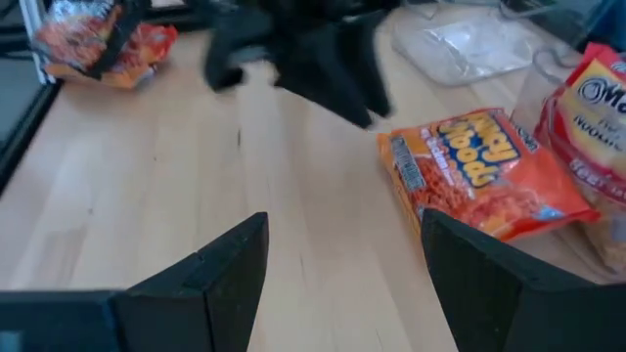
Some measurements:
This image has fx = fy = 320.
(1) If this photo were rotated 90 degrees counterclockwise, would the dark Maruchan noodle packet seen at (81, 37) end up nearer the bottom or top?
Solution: bottom
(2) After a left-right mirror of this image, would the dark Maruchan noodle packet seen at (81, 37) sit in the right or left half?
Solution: right
